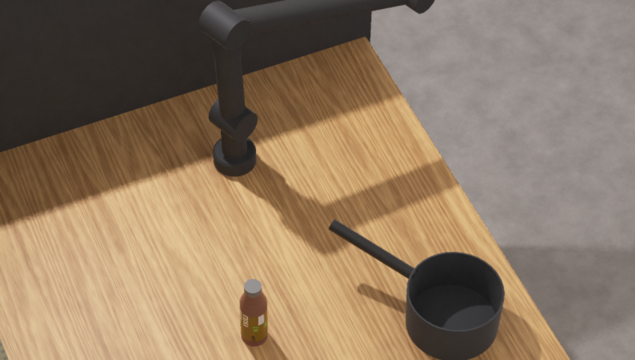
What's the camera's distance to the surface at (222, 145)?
Roughly 334 centimetres.
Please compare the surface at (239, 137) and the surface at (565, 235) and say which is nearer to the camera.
The surface at (239, 137) is in front.
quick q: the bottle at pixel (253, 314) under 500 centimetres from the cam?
Yes
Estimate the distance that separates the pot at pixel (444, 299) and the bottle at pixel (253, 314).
They're about 36 centimetres apart.
